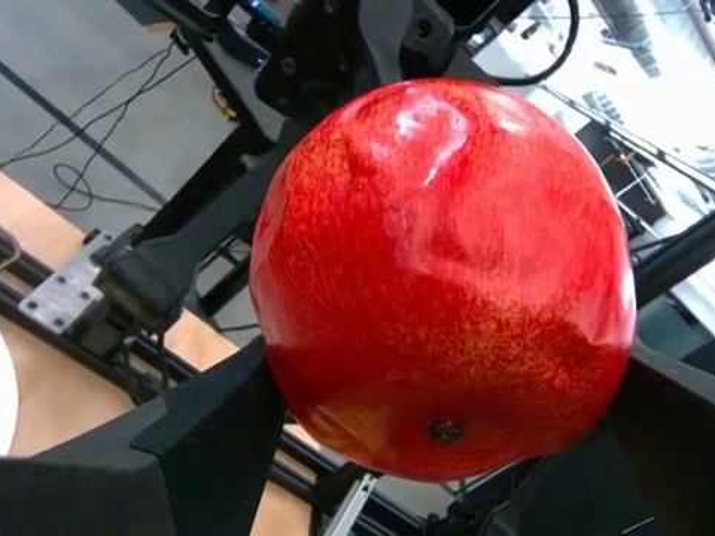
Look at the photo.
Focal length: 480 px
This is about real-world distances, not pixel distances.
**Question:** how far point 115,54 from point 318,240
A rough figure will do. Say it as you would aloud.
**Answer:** Three hundred thirty-two centimetres.

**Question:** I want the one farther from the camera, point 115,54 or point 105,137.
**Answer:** Point 115,54.

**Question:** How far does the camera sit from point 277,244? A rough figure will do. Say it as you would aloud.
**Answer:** Eight centimetres.

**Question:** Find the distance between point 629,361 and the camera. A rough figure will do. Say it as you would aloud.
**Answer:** Nine centimetres.

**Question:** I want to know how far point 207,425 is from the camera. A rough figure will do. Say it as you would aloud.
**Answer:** Seven centimetres.

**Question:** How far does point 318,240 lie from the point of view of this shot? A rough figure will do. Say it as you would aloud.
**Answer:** Eight centimetres.

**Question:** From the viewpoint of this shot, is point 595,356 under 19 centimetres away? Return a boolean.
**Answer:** True

